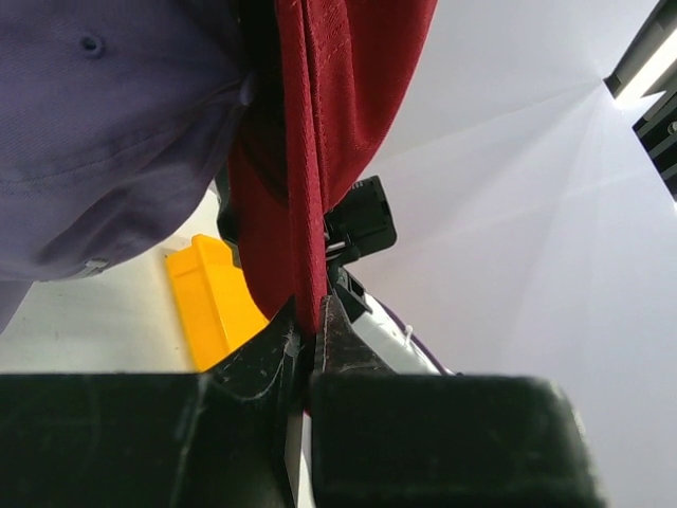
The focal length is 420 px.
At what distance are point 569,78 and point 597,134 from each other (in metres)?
0.15

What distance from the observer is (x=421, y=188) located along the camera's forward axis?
1035mm

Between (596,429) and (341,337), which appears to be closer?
(341,337)

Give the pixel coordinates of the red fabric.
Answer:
(317, 127)

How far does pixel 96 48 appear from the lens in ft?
0.42

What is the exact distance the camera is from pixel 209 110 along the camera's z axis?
0.559ft

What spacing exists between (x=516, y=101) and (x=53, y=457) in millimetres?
1149

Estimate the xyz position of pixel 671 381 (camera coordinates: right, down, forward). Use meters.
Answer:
(0.704, 0.255, 0.850)

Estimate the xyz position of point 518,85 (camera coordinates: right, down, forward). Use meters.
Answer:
(0.431, -0.395, 0.941)

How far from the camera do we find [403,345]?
44.5 centimetres

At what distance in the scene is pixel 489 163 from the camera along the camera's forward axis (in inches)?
40.02

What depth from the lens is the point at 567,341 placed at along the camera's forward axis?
90.3cm

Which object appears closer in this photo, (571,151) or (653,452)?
(653,452)

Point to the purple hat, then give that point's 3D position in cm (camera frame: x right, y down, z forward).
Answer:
[106,127], at (-7.3, -4.3, 13.5)

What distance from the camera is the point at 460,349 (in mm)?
940

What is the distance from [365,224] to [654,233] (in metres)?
0.86

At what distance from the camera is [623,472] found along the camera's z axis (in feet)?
2.73

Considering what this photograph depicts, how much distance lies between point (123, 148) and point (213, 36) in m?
0.05

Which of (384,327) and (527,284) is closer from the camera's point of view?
(384,327)
